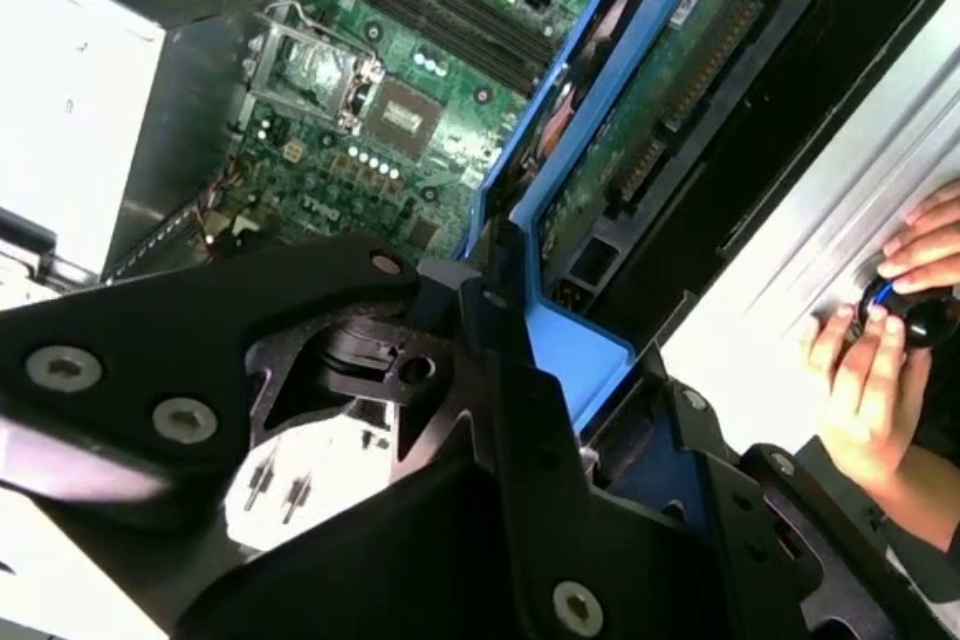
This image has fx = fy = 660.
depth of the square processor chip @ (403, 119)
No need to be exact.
414 millimetres
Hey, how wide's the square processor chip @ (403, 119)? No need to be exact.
41 millimetres
